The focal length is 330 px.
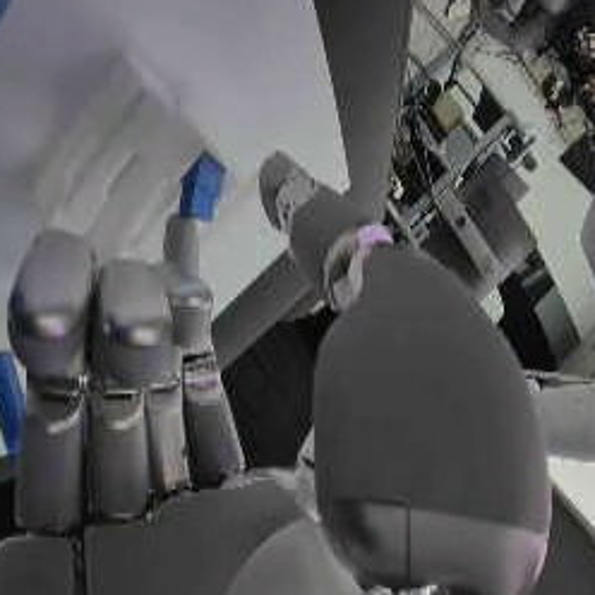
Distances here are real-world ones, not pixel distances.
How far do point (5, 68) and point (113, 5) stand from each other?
0.034 m

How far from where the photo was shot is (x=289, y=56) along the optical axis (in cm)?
13.7

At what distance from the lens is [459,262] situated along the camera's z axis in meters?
1.222

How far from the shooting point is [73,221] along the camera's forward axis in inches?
3.97

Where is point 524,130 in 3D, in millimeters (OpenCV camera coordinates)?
(937, -527, 1086)

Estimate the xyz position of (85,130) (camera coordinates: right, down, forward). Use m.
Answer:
(-0.066, -0.043, 0.082)

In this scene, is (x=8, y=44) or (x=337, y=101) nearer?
(x=8, y=44)

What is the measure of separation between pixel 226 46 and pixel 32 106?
0.074 metres

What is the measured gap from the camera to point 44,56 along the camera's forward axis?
0.063m

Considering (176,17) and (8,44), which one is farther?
(176,17)

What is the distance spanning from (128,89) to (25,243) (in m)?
0.072

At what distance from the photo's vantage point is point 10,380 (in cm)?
10.9

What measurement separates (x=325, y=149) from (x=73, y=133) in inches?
7.39

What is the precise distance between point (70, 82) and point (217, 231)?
5.56 inches

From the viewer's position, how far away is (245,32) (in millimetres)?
110

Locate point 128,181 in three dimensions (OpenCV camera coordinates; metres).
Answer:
(-0.065, -0.037, 0.111)

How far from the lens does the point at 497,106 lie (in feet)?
3.700

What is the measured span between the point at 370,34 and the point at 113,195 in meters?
0.157

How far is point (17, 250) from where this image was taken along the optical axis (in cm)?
10.0

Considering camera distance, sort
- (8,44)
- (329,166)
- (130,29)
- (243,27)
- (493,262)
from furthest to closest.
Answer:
(493,262) → (329,166) → (243,27) → (130,29) → (8,44)

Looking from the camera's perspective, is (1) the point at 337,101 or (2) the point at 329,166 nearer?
(1) the point at 337,101

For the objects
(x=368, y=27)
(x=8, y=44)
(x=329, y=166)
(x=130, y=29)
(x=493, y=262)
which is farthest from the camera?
(x=493, y=262)

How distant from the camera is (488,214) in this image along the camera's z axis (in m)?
1.176
